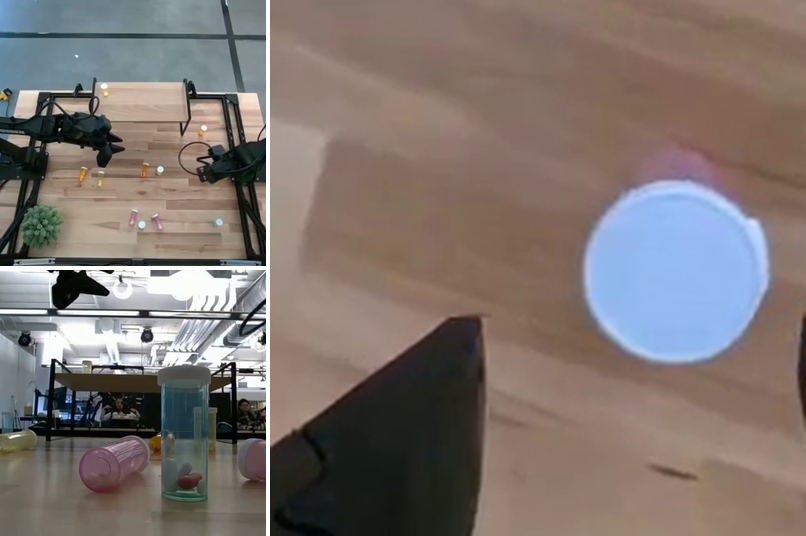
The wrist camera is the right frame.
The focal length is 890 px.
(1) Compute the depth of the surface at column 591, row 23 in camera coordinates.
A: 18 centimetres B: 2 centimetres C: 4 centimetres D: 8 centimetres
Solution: A
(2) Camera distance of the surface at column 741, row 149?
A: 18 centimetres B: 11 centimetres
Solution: A
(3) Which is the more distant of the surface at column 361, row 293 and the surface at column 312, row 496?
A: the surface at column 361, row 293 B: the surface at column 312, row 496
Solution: A
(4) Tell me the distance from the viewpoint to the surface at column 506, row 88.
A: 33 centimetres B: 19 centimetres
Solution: B
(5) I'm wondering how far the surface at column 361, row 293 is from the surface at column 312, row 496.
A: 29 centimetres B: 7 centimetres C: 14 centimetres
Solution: C
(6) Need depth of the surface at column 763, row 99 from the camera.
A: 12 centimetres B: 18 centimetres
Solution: B
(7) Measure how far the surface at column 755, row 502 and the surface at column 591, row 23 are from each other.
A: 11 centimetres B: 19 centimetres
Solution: A
